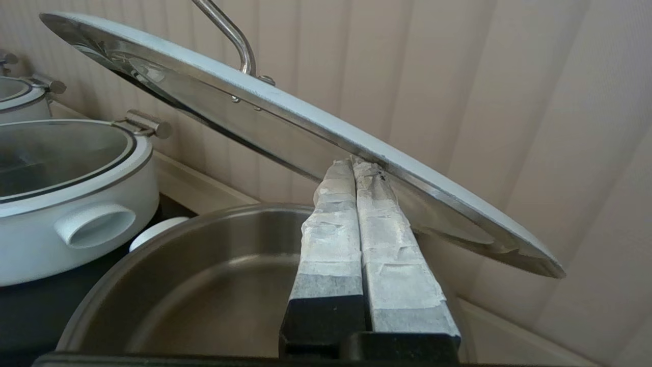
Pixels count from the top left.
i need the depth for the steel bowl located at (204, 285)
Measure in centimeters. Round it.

Relative to the camera, the steel bowl located at (204, 285) sits at a depth of 39 cm.

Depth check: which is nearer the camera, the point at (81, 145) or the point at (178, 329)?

Between the point at (81, 145) and the point at (178, 329), the one more in the foreground is the point at (178, 329).

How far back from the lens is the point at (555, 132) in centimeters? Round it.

Measured from the camera, the point at (555, 132) is 31 cm away.

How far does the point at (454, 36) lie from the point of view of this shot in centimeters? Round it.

Relative to the camera, the point at (454, 36) sits at a depth of 33 cm.

